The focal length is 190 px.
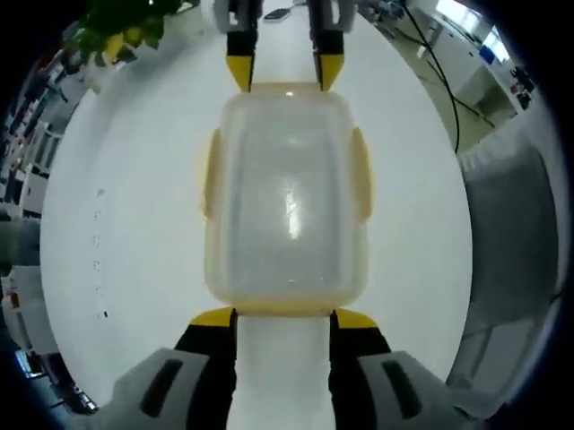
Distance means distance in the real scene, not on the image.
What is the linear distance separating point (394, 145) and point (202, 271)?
0.278m

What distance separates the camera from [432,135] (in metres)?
0.202

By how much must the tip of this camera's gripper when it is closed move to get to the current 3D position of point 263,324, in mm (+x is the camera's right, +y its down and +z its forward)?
(-19, 56, 53)

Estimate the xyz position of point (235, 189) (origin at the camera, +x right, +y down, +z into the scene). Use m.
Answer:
(-0.051, -0.035, 0.193)

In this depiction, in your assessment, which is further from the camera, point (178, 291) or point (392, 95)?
point (392, 95)

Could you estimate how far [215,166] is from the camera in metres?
0.199

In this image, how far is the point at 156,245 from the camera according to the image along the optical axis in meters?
0.193

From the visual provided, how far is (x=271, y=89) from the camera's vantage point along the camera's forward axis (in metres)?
0.219

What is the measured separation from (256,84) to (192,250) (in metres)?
0.243

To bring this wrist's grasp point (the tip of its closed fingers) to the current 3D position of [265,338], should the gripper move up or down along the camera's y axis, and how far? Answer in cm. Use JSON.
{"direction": "down", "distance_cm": 7.3}

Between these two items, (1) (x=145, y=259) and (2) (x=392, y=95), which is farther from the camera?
(2) (x=392, y=95)

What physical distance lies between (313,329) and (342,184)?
158mm

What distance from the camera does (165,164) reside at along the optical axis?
0.681 feet

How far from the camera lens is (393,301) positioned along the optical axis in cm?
17.4

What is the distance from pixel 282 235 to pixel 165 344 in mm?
214

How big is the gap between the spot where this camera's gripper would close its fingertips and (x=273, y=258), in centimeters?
6.0

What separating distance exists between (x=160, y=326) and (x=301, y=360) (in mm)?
181

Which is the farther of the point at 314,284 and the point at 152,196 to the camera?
the point at 152,196

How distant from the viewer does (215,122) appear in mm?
213

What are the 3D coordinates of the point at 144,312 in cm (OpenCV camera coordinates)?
(-18.6, 12.0, 18.0)

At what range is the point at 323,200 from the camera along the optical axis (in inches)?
7.57

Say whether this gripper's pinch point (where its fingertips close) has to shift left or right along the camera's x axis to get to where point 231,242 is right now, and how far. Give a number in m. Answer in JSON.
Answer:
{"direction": "left", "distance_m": 0.051}

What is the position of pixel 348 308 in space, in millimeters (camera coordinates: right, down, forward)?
(67, 90, 176)

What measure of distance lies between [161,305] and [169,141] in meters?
0.217

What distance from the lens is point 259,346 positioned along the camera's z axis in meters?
0.173
